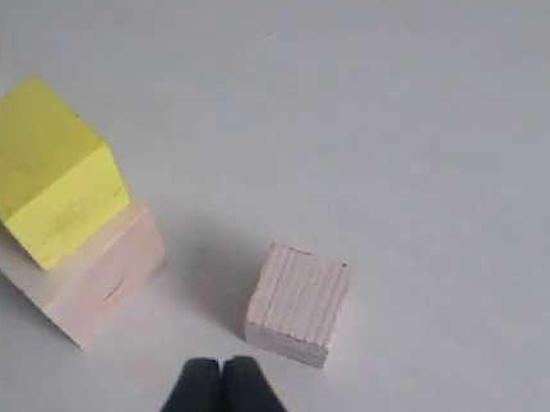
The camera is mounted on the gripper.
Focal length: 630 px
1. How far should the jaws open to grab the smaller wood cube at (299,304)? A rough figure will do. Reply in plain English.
Around 5 cm across.
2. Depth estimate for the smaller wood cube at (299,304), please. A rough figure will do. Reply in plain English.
Its depth is about 35 cm.
